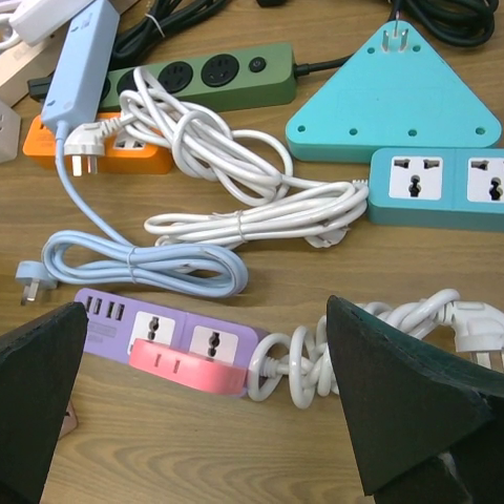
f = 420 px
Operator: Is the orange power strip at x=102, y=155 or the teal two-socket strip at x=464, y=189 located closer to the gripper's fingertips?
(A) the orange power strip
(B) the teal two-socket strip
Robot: B
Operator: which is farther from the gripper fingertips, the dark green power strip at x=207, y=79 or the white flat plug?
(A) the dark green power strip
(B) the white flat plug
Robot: A
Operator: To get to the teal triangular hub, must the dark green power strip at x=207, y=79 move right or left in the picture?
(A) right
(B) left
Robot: A
